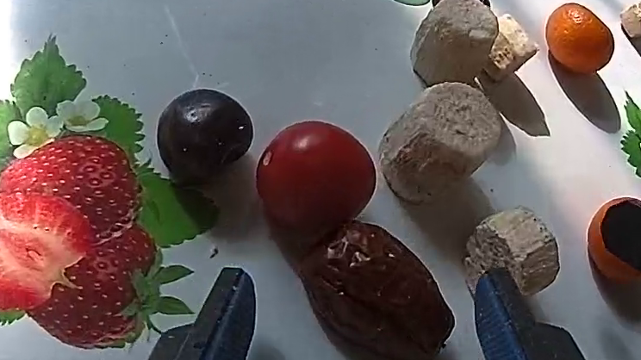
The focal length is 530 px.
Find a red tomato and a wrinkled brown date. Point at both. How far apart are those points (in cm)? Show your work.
Red tomato: at (317, 176), depth ≈ 13.5 cm
Wrinkled brown date: at (370, 289), depth ≈ 12.6 cm
Gap across the image ≈ 3.0 cm
Depth gap = 13.5 − 12.6 = 0.9 cm
Distance = √(gap across the image² + depth gap²) = √(3.0² + 0.9²) = 3.1 cm
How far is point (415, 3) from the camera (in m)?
0.225
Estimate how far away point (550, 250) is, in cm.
15.2
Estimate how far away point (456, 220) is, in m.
0.174
